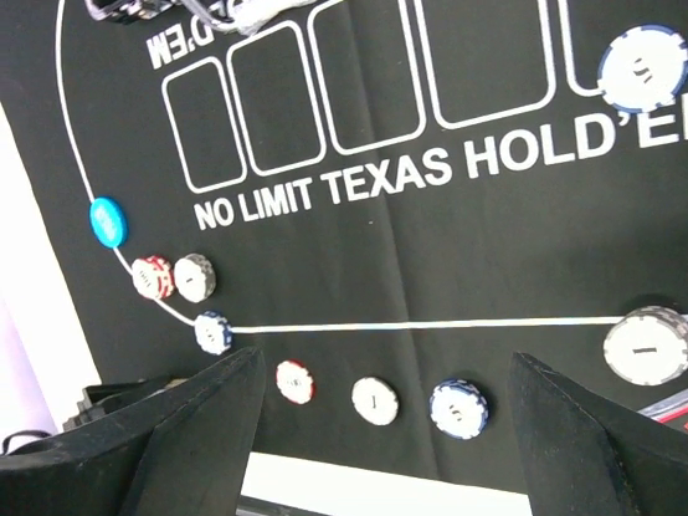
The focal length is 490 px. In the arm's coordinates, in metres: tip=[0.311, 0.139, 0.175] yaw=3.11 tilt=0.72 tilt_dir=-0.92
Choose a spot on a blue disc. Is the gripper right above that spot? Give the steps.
Blue disc: at (108, 223)
Spot straight below the gripper: (529, 246)
Error right in the picture ≈ -0.408 m
Error up in the picture ≈ -0.024 m (as if seen from straight overhead; perspective puts the point's pixel above the landing spot)
Picture right, in the arm's axes = (cos(yaw), sin(yaw)) = (cos(3.11), sin(3.11)) = (-1.000, 0.032)
Picture up, in the arm's axes = (-sin(yaw), cos(yaw)) = (-0.032, -1.000)
Move = error right × picture right + error up × picture up = -0.408 × (-1.000, 0.032) + (-0.024) × (-0.032, -1.000) = (0.409, 0.011) m
Goal = tip + move = (0.311, 0.139) + (0.409, 0.011) = (0.720, 0.150) m
Distance to move = √(0.409² + 0.011²) = 0.409 m
Lined up (within 0.02 m)? 0.409 ≥ 0.02, so no
